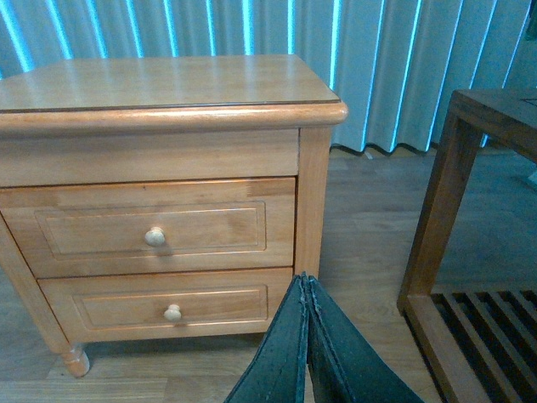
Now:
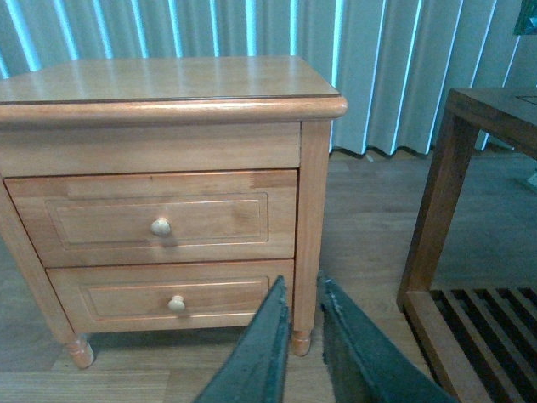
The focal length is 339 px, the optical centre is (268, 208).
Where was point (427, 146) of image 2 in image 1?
[427, 143]
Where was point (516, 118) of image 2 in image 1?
[522, 123]
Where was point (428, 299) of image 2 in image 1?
[429, 303]
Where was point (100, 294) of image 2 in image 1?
[94, 304]
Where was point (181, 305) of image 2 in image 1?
[177, 314]
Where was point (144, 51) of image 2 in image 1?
[138, 49]
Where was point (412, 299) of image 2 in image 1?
[413, 303]
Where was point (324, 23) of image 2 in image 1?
[322, 19]
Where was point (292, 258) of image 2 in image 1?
[291, 266]
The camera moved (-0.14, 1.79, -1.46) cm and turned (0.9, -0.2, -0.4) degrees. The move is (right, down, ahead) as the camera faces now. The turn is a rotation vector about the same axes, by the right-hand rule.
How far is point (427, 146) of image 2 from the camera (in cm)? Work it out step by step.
In image 1: (427, 143)
Lens distortion: small
Without the rotation = (427, 143) rotated by (-0.9, 0.2, 0.4) degrees = (428, 150)
Parallax in y = 150 − 146 = 4 px, too small to triangulate
Estimated depth ≈ 144.7 cm
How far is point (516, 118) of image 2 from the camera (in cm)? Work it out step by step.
In image 1: (522, 123)
Lens distortion: small
Without the rotation = (522, 123) rotated by (-0.9, 0.2, 0.4) degrees = (523, 130)
Parallax in y = 130 − 118 = 12 px
Pixels from centre = 130 − 208 = -78 px
Depth = (focal length × move down − pixels from centre × move ahead) / parallax = (339 × 1.79 − (-78) × (-1.46)) / 12 = (606.81 − 113.88) / 12 = 492.93 / 12 = 41.1 cm
